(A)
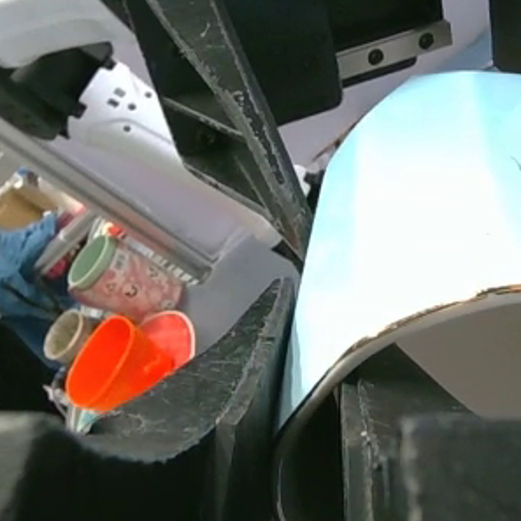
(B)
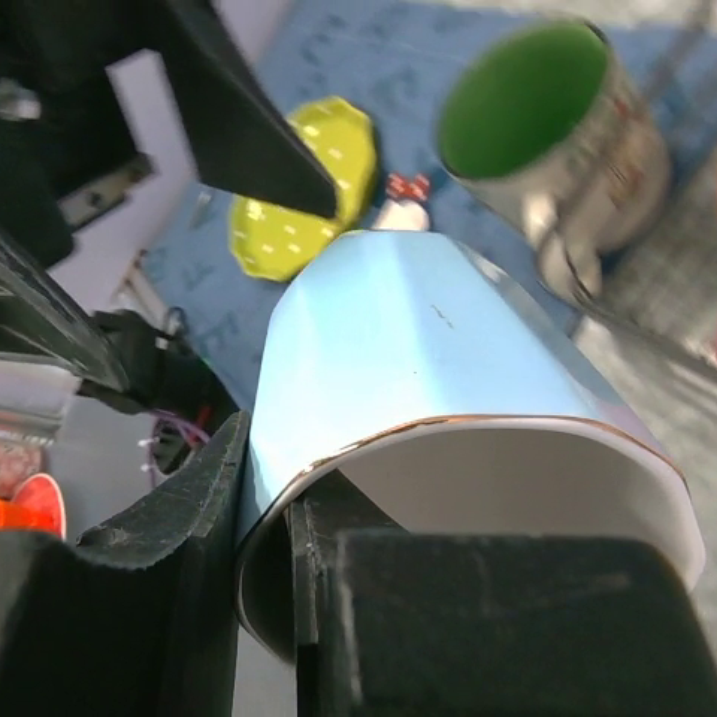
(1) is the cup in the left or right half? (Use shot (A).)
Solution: Left
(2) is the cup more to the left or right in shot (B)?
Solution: Right
